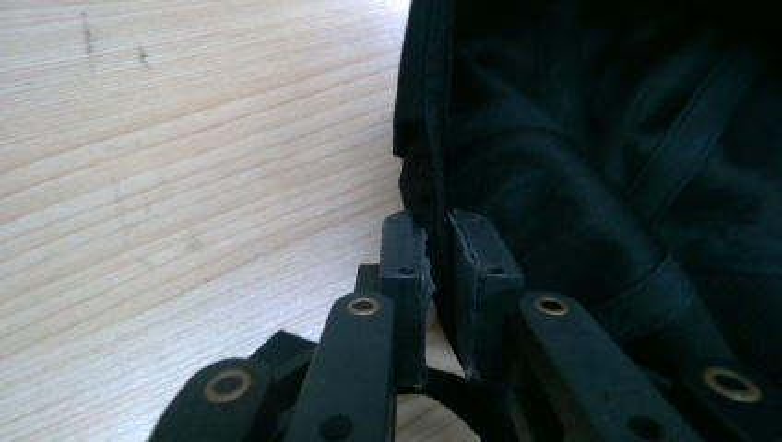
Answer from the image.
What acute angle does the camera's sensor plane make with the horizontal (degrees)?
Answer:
28
